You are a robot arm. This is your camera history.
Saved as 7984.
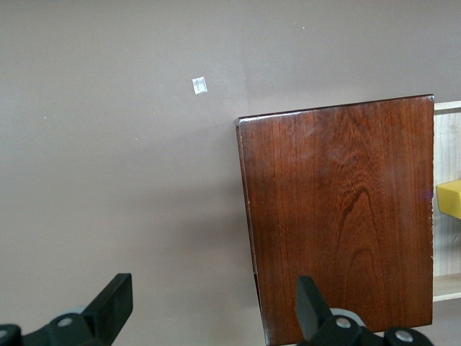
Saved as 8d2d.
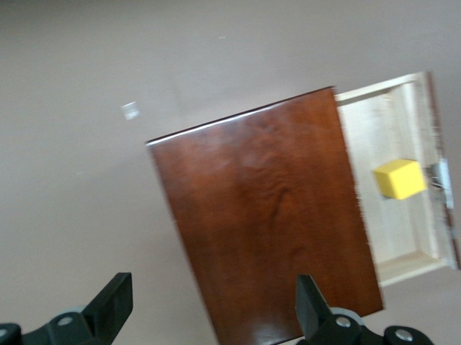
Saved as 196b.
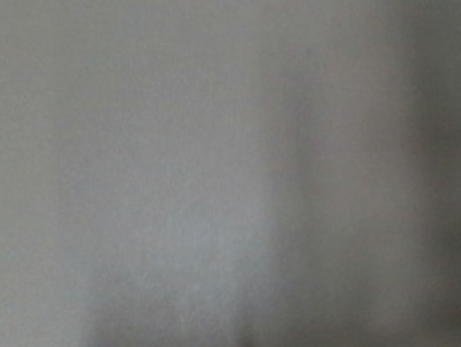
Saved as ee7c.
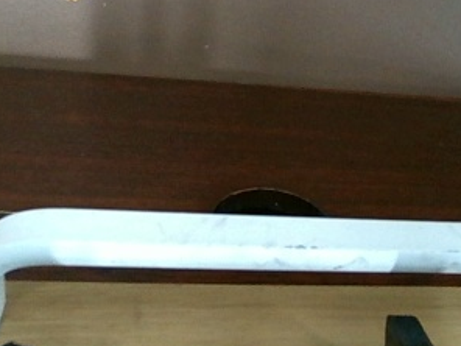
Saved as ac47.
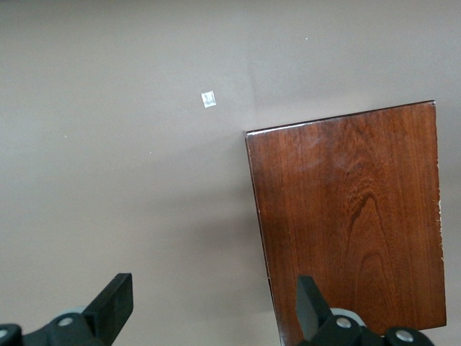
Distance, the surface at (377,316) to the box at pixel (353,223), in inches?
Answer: 6.1
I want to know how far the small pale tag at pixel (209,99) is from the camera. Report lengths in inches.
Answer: 22.4
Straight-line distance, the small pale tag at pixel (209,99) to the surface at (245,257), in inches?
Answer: 13.9
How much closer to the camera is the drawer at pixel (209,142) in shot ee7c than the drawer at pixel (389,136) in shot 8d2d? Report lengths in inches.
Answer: 9.4
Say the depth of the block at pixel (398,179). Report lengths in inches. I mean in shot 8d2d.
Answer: 17.3
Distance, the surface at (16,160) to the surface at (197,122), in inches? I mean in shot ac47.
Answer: 15.6
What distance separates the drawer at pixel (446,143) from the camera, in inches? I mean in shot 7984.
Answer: 18.3
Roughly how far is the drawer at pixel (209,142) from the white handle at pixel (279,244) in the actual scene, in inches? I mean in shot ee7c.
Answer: 3.9
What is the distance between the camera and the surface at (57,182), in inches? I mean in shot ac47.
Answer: 23.5
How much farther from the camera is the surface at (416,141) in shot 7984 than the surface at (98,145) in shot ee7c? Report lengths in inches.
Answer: 5.7
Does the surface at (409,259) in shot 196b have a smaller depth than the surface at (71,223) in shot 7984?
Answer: yes
